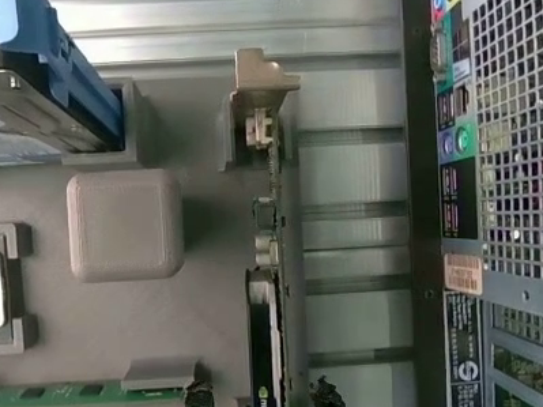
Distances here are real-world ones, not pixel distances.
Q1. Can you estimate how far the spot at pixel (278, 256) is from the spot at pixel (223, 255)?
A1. Around 7.9 centimeters

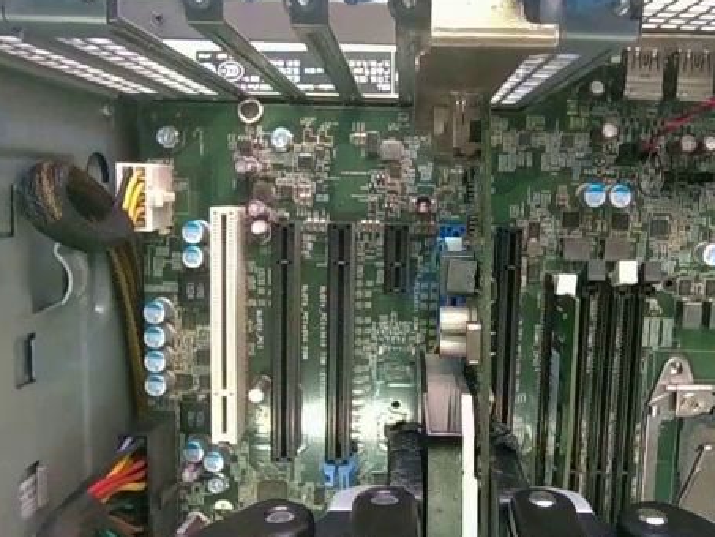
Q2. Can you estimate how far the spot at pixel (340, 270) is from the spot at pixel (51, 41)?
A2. Around 11.7 centimeters

